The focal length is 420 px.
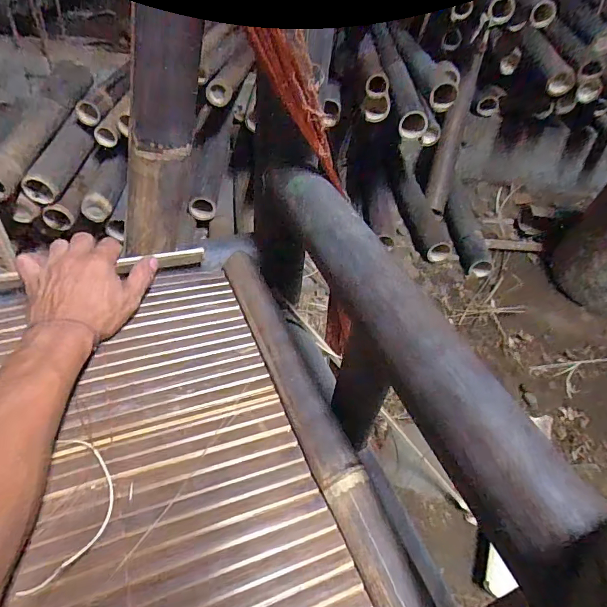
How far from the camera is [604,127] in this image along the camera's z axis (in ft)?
4.097

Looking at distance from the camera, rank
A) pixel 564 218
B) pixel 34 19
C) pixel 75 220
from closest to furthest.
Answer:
pixel 75 220, pixel 564 218, pixel 34 19

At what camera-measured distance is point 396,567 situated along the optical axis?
289 mm

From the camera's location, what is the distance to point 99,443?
332 millimetres

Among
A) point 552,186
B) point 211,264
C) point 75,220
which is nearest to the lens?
point 211,264

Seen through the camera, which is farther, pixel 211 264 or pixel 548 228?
pixel 548 228

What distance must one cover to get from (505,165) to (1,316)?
1.466 m

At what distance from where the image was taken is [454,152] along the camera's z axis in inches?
47.18

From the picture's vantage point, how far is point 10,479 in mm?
238

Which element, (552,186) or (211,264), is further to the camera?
(552,186)

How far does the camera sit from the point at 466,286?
1030 mm

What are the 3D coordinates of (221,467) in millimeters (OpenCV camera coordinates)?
(-64, 128, 333)

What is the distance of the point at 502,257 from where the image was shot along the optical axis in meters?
1.112

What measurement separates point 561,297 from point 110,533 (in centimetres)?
106.3

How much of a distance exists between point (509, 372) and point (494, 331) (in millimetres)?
94

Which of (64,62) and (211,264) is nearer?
(211,264)

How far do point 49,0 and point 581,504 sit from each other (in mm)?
1585

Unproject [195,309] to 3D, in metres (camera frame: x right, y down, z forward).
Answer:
(-0.118, 0.007, 0.464)

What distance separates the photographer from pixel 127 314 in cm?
41.2

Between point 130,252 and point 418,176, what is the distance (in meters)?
1.009

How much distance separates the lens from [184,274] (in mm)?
493

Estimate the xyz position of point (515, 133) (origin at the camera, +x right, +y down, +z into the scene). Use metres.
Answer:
(0.677, -0.543, 1.358)

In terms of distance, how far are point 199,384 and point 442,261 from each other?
0.820 meters
